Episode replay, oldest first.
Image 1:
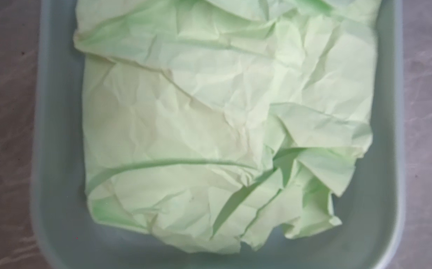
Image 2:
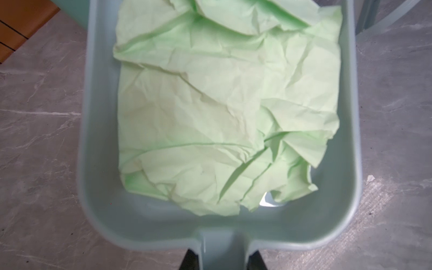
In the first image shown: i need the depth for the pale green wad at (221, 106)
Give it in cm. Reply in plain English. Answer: The camera is separated from the pale green wad at (221, 106) by 7.9 cm.
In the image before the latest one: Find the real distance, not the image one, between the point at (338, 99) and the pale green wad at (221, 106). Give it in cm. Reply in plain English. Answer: The distance separating the point at (338, 99) and the pale green wad at (221, 106) is roughly 4.3 cm.
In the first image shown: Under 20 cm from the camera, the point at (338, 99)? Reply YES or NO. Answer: YES
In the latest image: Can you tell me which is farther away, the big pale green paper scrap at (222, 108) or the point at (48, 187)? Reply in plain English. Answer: Of the pair the big pale green paper scrap at (222, 108) and the point at (48, 187), the one farther out is the point at (48, 187).
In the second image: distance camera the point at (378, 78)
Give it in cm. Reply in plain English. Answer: Along the camera's viewing axis, the point at (378, 78) is 24.3 cm out.
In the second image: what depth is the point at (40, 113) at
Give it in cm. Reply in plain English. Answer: The point at (40, 113) is at a depth of 33.4 cm.
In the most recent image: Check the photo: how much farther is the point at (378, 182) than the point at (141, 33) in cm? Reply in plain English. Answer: The additional distance from the camera to the point at (378, 182), beyond the point at (141, 33), is 12.8 cm.
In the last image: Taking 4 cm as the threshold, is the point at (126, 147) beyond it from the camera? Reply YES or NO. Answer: YES
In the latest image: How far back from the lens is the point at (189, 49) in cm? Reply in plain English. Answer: The point at (189, 49) is at a depth of 8.9 cm.
